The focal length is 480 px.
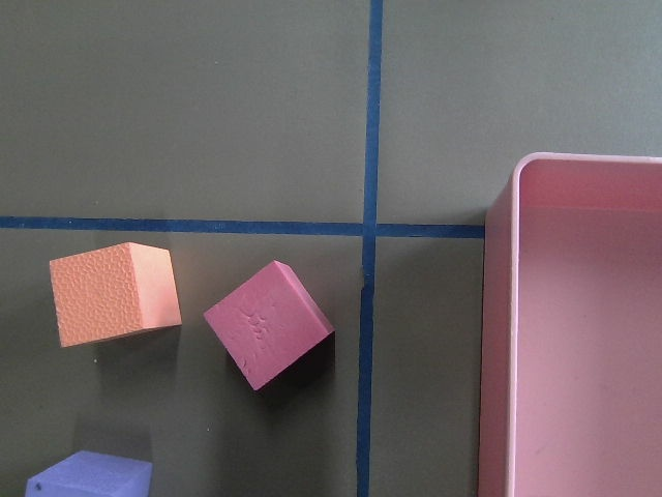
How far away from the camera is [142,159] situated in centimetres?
39.1

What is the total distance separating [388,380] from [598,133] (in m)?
0.25

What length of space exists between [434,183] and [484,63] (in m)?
0.10

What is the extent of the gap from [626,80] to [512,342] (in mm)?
245

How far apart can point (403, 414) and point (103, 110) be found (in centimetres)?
34.3

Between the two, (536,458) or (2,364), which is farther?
(2,364)

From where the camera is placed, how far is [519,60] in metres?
0.37

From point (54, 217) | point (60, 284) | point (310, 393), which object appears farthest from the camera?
point (54, 217)

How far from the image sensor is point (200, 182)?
38.5 cm

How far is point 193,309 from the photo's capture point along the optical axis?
37.6 cm

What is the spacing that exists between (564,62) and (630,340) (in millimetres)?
214

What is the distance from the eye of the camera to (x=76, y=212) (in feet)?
1.29

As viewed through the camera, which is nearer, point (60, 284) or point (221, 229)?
point (60, 284)

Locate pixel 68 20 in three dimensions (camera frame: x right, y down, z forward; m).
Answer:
(-0.226, -0.194, 0.408)

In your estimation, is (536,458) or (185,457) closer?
(536,458)

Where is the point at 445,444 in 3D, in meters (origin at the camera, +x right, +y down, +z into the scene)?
(0.083, 0.145, 0.351)

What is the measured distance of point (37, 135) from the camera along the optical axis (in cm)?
40.1

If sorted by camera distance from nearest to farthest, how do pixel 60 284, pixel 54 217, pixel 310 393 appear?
1. pixel 60 284
2. pixel 310 393
3. pixel 54 217

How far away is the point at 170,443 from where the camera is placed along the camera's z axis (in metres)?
0.37

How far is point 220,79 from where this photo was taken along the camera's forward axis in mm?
391

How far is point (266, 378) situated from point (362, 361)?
0.08m

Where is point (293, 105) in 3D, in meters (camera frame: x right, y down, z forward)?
(-0.031, -0.114, 0.384)

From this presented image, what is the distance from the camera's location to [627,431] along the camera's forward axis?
33.9cm
